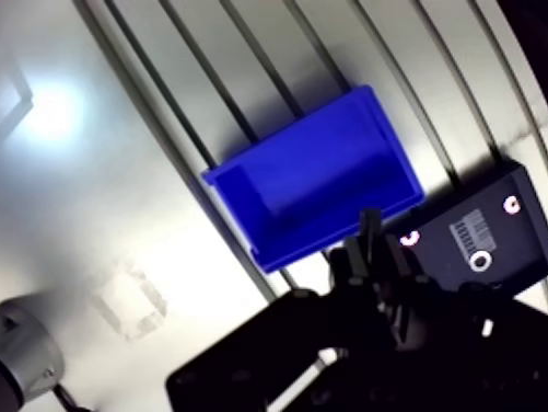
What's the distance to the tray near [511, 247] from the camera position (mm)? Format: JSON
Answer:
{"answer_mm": 385}
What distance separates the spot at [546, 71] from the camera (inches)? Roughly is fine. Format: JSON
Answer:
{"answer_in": 44}
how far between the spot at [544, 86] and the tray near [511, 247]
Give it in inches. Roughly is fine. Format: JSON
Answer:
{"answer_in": 43}
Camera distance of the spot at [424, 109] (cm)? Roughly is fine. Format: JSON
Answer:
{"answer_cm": 37}
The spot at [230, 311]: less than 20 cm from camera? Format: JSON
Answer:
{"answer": false}
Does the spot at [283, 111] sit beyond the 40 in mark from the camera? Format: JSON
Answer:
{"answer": false}
